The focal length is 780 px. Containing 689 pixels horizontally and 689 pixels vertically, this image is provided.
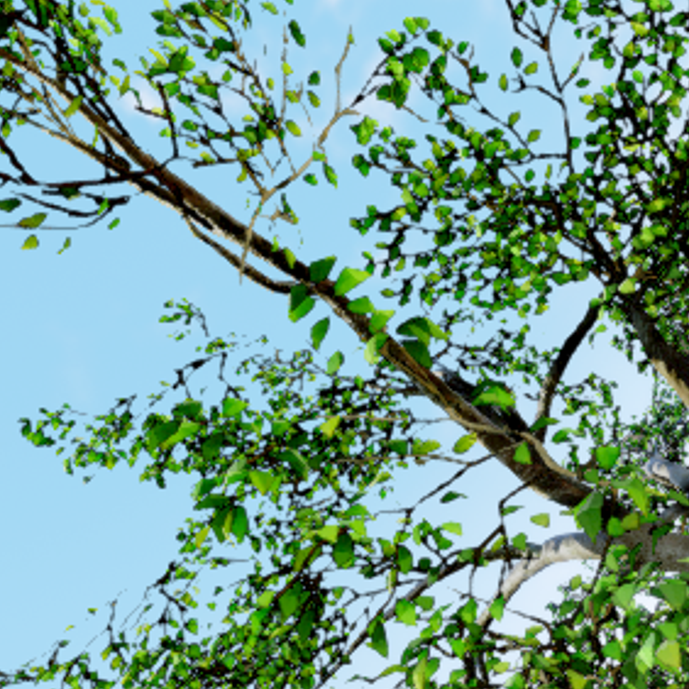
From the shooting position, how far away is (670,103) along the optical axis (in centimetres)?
529

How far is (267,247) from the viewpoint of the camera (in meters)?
7.01

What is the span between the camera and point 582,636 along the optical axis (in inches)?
191

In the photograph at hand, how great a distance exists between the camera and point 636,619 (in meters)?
3.03

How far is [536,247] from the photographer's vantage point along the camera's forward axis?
17.2 feet

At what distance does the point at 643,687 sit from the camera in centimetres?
248

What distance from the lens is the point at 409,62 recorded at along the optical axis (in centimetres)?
433

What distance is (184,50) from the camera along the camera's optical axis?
5885 mm

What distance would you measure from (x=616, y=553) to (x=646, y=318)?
364 cm

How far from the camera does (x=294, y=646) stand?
749 centimetres

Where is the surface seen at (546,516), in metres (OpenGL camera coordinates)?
(0.87, -0.73, -3.24)

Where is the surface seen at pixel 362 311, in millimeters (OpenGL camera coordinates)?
(78, 109, -2519)

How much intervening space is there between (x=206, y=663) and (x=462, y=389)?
3.59 meters

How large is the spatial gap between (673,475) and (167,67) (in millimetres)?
6214

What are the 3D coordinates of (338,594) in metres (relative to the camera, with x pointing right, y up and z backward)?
(0.01, -2.86, -9.21)
